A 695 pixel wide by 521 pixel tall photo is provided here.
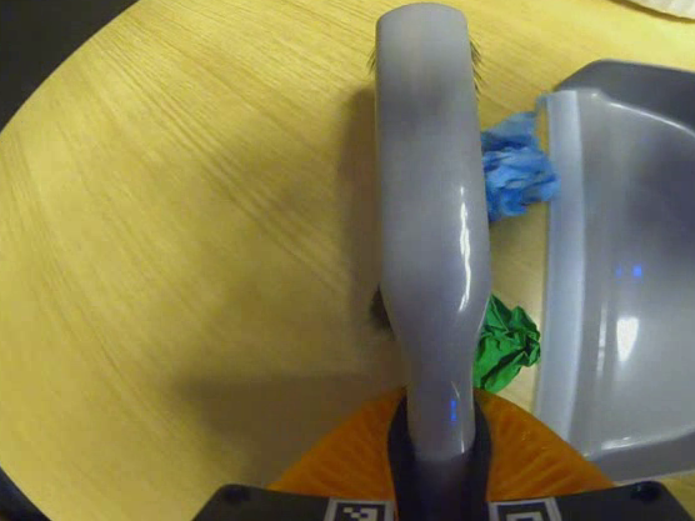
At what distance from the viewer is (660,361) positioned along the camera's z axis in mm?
140

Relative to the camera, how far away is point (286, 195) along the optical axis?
0.192m

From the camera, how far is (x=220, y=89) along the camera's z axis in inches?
8.65

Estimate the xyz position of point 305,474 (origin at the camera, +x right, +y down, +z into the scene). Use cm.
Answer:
(-1.5, 6.6, 9.5)

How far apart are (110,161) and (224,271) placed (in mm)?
128

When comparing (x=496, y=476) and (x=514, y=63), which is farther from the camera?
(x=514, y=63)

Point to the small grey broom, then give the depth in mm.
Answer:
(428,198), 108 mm

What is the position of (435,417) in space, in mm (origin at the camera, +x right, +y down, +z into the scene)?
(23, 52, 105)

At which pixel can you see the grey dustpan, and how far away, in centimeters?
[693,260], 14.5 centimeters

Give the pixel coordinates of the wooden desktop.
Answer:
(166,211)

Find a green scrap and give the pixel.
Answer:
(506, 345)

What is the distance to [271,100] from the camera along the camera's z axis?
0.686ft

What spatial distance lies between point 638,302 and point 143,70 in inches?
14.03

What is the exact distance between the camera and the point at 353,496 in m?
0.084

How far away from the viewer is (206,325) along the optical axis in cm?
18.6

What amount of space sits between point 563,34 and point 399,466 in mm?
275

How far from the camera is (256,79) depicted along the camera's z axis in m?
0.216

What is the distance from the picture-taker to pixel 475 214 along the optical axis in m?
0.106

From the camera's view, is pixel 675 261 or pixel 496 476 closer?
pixel 496 476

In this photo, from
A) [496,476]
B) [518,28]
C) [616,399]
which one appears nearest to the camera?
[496,476]

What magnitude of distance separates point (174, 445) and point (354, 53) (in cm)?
26.9

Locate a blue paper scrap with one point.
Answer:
(516, 171)
